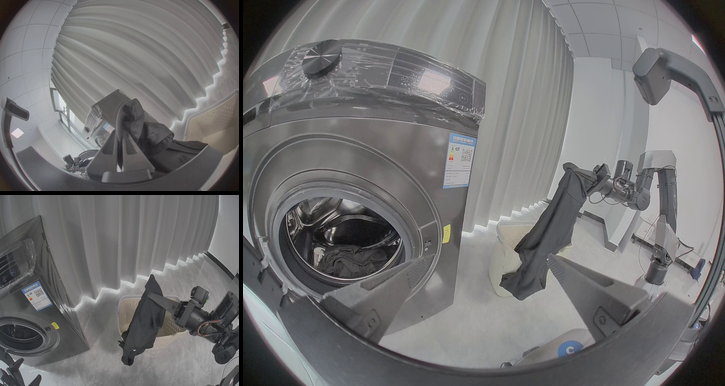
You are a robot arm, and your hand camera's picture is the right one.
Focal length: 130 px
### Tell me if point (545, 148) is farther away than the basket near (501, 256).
Yep.

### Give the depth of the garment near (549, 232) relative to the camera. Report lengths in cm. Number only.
37.0

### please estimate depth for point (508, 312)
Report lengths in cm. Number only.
50.0

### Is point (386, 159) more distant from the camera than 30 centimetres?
Nope.

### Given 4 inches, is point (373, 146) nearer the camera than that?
Nope.

